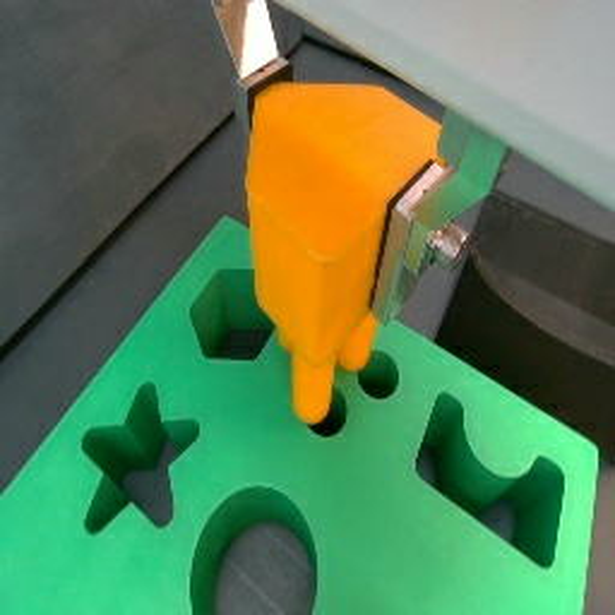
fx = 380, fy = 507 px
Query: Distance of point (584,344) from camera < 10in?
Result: yes
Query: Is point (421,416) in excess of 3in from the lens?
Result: yes
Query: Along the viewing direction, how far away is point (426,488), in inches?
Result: Somewhere near 6.6in.
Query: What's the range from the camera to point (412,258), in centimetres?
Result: The depth is 11.1cm.
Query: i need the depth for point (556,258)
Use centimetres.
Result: I'd say 26.8cm.
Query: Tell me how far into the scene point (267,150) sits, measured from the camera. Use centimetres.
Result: Depth: 12.1cm.
